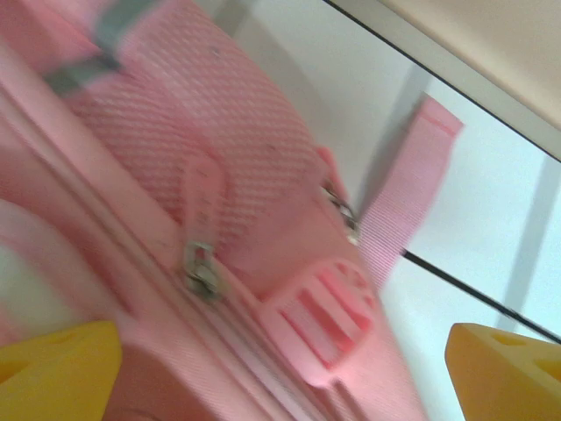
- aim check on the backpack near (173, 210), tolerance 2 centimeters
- no
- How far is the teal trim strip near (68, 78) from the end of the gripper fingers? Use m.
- roughly 0.102 meters
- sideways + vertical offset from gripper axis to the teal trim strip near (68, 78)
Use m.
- left 0.067 meters, up 0.062 meters
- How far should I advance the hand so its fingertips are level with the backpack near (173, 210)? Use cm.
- roughly 2.6 centimeters
